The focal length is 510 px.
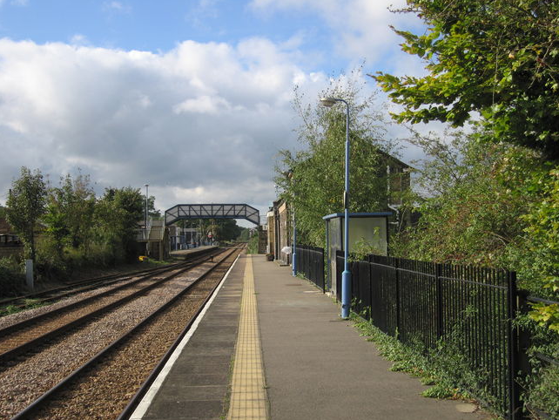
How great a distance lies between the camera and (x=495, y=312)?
5.14 meters

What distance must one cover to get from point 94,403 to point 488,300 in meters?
4.93

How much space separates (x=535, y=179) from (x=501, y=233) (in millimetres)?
2761

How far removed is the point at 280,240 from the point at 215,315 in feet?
111

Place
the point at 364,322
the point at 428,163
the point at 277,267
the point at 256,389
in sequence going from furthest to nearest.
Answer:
the point at 277,267 → the point at 428,163 → the point at 364,322 → the point at 256,389

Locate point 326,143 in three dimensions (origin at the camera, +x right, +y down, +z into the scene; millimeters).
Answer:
(1987, -2789, 21535)

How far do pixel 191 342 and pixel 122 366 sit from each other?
1557 mm

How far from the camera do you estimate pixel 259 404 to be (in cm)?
580

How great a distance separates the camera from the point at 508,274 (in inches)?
192

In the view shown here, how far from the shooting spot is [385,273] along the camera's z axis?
9464 mm

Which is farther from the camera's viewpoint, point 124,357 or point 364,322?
point 364,322

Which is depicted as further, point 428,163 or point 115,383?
point 428,163

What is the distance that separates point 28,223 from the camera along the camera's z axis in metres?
24.3

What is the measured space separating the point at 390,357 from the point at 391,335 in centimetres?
120

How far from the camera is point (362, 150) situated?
21.2 metres

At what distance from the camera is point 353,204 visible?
68.0 feet

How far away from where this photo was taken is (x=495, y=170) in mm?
7380

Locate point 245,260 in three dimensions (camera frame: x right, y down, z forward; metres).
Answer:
(-3.42, 5.11, 52.46)

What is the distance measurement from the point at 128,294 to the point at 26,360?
10.5 m

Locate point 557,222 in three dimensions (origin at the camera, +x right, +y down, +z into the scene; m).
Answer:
(2.42, 0.11, 4.48)

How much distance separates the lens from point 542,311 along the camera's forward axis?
13.2 feet

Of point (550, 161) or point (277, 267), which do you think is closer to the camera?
point (550, 161)

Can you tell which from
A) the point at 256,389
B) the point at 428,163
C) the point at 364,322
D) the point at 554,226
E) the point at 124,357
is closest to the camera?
the point at 554,226
